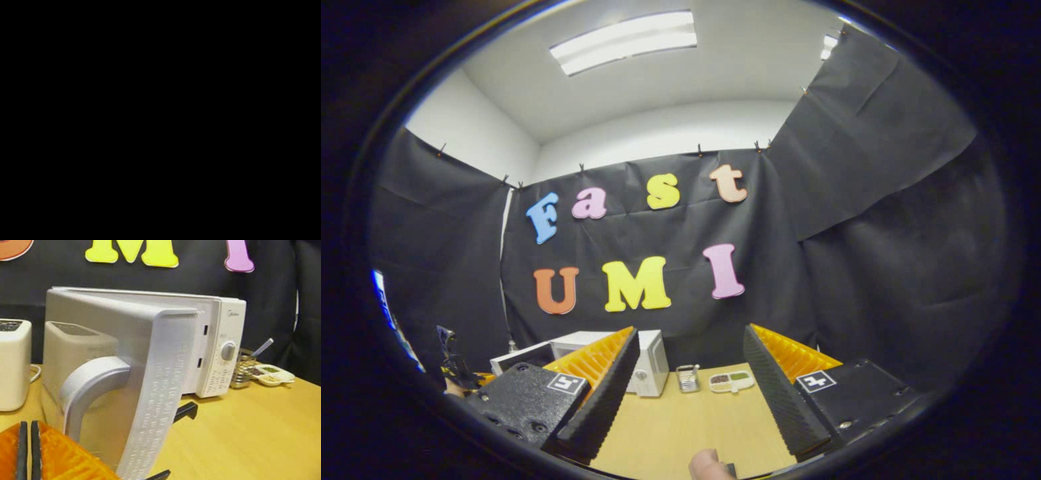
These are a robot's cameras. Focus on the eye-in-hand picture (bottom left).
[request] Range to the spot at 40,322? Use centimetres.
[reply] Approx. 67.6 centimetres
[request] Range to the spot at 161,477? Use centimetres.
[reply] Approx. 27.7 centimetres
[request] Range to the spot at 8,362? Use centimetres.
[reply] Approx. 33.6 centimetres
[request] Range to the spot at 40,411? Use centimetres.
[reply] Approx. 40.0 centimetres
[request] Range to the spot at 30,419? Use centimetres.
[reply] Approx. 36.7 centimetres
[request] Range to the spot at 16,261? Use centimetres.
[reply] Approx. 59.5 centimetres
